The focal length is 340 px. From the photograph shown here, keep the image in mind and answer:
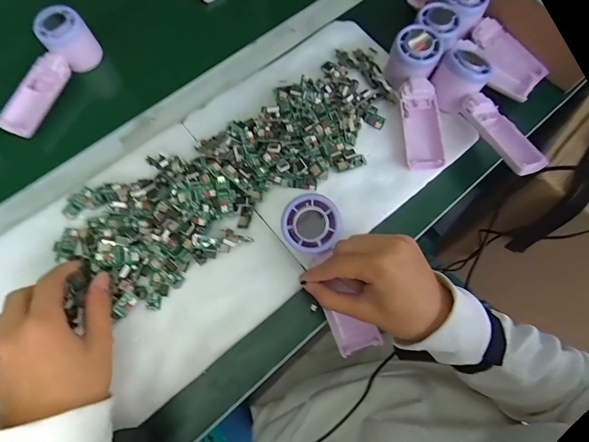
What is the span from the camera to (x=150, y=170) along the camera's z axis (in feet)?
1.29

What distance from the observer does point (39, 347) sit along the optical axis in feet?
0.81

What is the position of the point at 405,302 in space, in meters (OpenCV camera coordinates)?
(0.092, 0.068, 0.282)

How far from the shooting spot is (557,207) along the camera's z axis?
41.8cm

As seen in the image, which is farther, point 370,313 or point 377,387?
point 377,387

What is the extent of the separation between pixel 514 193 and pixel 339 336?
304 millimetres

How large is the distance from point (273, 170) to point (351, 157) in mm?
90

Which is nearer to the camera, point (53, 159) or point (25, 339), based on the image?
point (25, 339)

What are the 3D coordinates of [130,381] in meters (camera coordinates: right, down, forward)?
(-0.152, 0.149, 0.316)

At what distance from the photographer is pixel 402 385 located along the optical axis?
1.256 feet

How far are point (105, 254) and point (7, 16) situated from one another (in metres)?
0.64

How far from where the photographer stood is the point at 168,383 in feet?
1.06

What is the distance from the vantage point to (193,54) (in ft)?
1.86

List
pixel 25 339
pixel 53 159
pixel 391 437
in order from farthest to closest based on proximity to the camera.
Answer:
pixel 53 159 > pixel 391 437 > pixel 25 339

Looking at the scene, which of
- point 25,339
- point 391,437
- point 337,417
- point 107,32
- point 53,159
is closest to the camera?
point 25,339

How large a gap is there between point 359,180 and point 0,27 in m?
0.77

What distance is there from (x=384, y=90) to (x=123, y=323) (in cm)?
38.8

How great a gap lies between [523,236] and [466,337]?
23.5 centimetres

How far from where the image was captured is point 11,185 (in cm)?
44.5

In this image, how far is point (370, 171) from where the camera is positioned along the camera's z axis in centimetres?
39.6

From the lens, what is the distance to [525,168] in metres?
0.35

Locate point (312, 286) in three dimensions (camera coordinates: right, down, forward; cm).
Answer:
(1.7, 6.3, 32.8)

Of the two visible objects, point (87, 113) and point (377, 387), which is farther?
point (87, 113)
